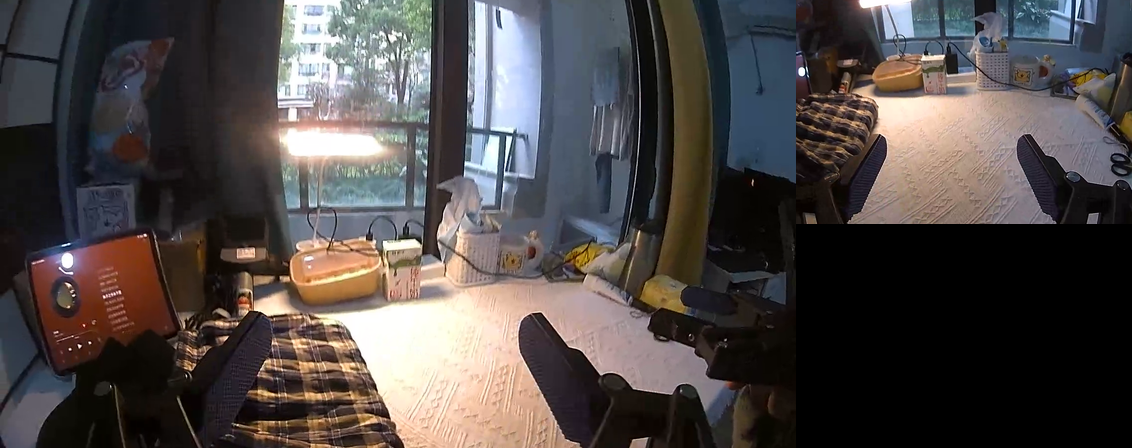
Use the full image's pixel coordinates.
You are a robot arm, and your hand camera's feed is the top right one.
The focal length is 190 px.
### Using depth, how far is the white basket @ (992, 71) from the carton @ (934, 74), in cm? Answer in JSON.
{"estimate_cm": 16.3}

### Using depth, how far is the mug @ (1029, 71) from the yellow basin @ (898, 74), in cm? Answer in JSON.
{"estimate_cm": 38.7}

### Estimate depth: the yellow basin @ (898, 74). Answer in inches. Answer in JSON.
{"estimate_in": 22.2}

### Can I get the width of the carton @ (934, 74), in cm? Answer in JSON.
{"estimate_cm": 6.9}

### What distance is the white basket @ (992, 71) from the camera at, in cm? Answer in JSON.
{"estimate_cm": 54.3}

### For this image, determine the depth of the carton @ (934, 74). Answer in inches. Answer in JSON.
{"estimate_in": 21.6}

